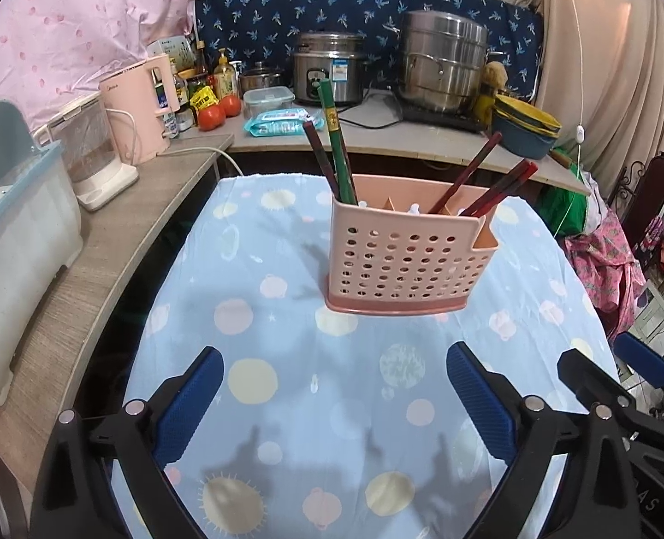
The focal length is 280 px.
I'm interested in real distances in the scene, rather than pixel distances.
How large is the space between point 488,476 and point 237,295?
1.184ft

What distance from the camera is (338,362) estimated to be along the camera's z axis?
0.291 meters

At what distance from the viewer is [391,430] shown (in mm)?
243

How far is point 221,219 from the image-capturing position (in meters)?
0.437

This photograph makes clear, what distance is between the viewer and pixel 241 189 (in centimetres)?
50.1

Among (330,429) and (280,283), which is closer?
(330,429)

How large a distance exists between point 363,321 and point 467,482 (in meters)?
0.220

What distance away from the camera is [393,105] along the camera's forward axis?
87.5 centimetres

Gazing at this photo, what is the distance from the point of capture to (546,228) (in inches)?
18.88

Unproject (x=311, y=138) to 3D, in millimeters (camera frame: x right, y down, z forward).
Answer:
(-14, -91, 182)

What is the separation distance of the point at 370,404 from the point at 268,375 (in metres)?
0.109

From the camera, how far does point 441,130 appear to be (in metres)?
0.731

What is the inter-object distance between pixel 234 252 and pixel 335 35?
75.5cm

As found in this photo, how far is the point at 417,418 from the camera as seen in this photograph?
9.87 inches

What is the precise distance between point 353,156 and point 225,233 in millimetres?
398

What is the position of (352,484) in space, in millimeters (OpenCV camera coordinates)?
(19, 199, 207)

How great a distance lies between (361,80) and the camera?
80.2cm

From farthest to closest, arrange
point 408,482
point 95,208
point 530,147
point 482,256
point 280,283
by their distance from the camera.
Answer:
point 530,147 → point 95,208 → point 280,283 → point 482,256 → point 408,482

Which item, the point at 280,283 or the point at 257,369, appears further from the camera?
the point at 280,283

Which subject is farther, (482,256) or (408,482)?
(482,256)

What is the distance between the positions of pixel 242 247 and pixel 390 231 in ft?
0.774

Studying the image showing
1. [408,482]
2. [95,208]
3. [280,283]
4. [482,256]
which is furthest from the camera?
[95,208]

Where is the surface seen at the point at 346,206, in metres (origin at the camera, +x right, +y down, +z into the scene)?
(0.012, -0.053, 0.233)
